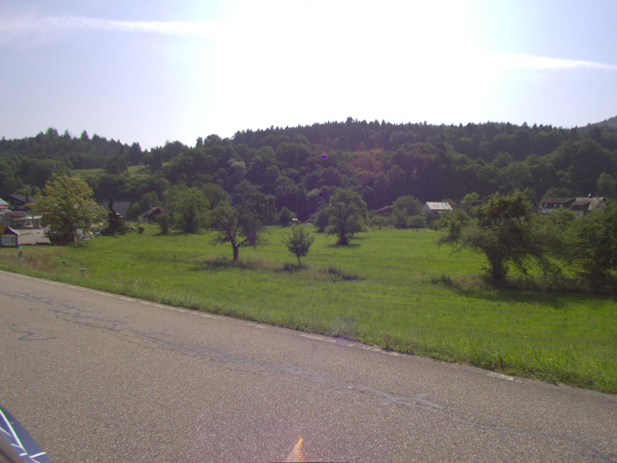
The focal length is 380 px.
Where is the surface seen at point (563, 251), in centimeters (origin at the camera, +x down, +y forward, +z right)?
(160, 3133, 2092)

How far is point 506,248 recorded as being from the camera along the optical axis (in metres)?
29.5

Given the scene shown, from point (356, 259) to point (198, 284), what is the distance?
24.1m

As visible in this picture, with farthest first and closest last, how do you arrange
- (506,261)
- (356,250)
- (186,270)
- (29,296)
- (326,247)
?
(326,247) → (356,250) → (186,270) → (506,261) → (29,296)

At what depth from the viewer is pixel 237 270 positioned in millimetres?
41679

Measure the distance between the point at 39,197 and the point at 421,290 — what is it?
5965 cm

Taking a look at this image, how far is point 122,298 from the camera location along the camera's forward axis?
10.9 meters

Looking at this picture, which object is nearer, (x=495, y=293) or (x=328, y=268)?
(x=495, y=293)

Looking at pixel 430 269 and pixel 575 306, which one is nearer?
pixel 575 306

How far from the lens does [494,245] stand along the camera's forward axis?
29.6 meters

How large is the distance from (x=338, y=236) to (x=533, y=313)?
48.8 metres

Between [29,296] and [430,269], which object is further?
[430,269]

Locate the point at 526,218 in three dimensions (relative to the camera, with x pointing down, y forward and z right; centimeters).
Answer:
(-100, 3083, 1753)

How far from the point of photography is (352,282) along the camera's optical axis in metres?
34.8

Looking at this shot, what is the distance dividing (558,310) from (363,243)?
174 ft

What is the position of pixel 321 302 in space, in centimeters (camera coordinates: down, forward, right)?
(467, 2601, 89)

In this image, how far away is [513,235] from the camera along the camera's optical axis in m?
30.7

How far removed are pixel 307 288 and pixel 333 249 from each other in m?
35.0

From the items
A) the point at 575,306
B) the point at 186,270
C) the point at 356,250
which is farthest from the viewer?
the point at 356,250

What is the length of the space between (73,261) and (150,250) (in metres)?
17.1

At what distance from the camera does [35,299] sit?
415 inches

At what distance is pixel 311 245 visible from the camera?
40948 millimetres

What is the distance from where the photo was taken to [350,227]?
70.9 metres
